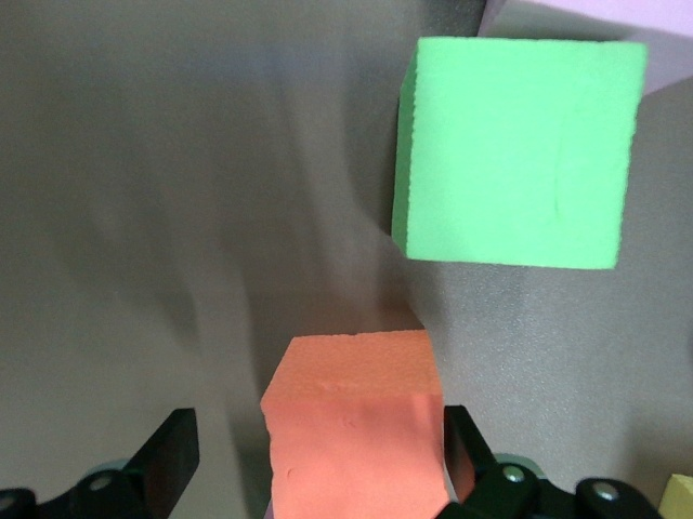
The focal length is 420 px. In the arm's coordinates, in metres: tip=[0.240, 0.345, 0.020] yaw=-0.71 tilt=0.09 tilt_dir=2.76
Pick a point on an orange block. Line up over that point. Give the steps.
Orange block: pixel (352, 402)
Where the gripper would land: (321, 413)
Offset right in the picture ≈ 0.015 m
Offset up in the picture ≈ 0.021 m
Picture right, in the arm's axes = (cos(yaw), sin(yaw)) = (cos(-0.71), sin(-0.71)) = (0.758, -0.652)
Picture up, in the arm's axes = (-sin(yaw), cos(yaw)) = (0.652, 0.758)
Move = offset right · picture right + offset up · picture up = 0.015 · (0.758, -0.652) + 0.021 · (0.652, 0.758) = (0.025, 0.006) m
New position = tip + move = (0.240, 0.345) + (0.025, 0.006) = (0.265, 0.351) m
Length of the move = √(0.025² + 0.006²) = 0.026 m
Lined up already (within 0.02 m)? 0.026 ≥ 0.02, so no
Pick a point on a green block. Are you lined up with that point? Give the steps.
Green block: pixel (515, 130)
Where the gripper would land: (321, 413)
Offset right in the picture ≈ 0.060 m
Offset up in the picture ≈ 0.100 m
Picture right, in the arm's axes = (cos(yaw), sin(yaw)) = (cos(-0.71), sin(-0.71)) = (0.758, -0.652)
Picture up, in the arm's axes = (-sin(yaw), cos(yaw)) = (0.652, 0.758)
Move = offset right · picture right + offset up · picture up = 0.060 · (0.758, -0.652) + 0.100 · (0.652, 0.758) = (0.111, 0.037) m
New position = tip + move = (0.240, 0.345) + (0.111, 0.037) = (0.351, 0.382) m
Length of the move = √(0.111² + 0.037²) = 0.117 m
Lined up (within 0.02 m)? 0.117 ≥ 0.02, so no
